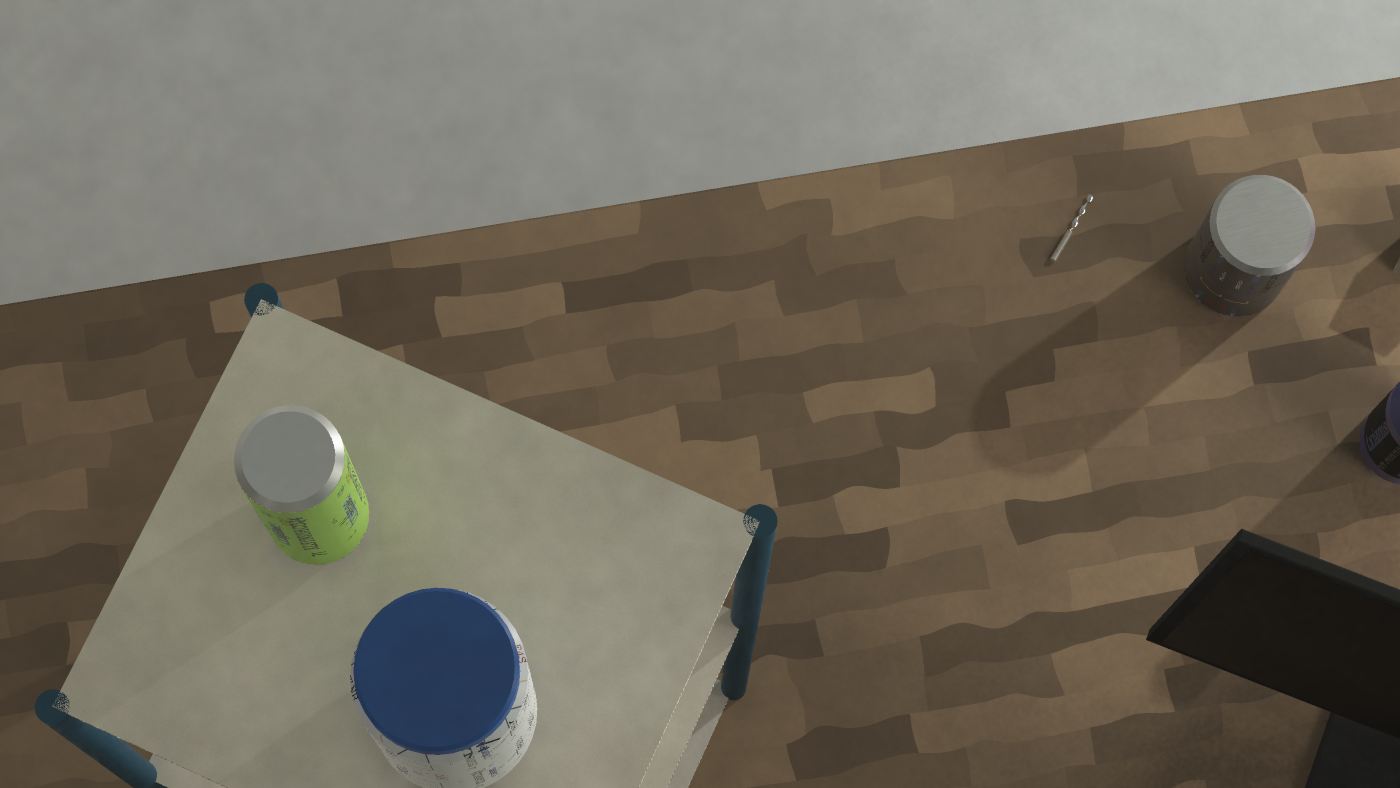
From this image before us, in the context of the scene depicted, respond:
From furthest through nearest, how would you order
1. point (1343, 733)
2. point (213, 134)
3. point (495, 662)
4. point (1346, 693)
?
point (213, 134)
point (1343, 733)
point (1346, 693)
point (495, 662)

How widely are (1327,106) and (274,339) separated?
3.133 ft

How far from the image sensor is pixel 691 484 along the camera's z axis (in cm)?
211.3

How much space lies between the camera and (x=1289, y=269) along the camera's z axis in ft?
6.725

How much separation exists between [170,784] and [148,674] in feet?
0.906

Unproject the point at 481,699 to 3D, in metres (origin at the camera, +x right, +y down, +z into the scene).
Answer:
(-0.102, 0.143, 1.377)

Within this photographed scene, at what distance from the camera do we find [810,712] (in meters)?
2.073

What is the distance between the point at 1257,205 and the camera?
6.750ft

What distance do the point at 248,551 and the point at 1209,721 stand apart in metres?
0.817

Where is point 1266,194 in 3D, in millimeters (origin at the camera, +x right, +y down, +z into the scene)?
(396, -139, 2059)

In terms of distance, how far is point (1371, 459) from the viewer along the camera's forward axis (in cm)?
211.1

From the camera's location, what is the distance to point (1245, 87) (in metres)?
3.030

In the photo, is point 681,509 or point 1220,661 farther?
point 1220,661

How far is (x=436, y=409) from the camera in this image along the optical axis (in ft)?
5.102

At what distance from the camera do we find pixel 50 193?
2.982 metres

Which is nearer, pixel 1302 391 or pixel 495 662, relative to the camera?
pixel 495 662

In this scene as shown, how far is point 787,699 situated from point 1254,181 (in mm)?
489

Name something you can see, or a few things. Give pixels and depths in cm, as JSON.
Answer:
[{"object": "jar", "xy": [445, 689], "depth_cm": 137.7}]
